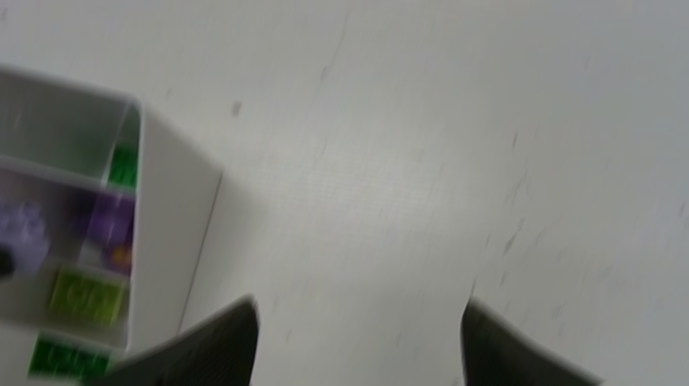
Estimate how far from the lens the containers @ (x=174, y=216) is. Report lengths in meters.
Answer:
approximately 0.331 metres
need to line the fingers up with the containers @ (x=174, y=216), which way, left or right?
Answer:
left
